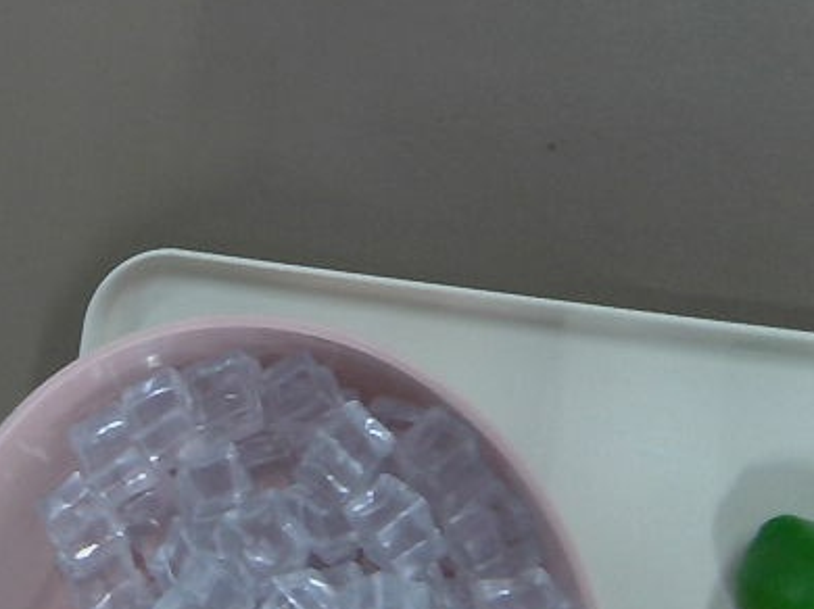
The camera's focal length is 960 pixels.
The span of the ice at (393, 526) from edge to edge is 2.4 cm.
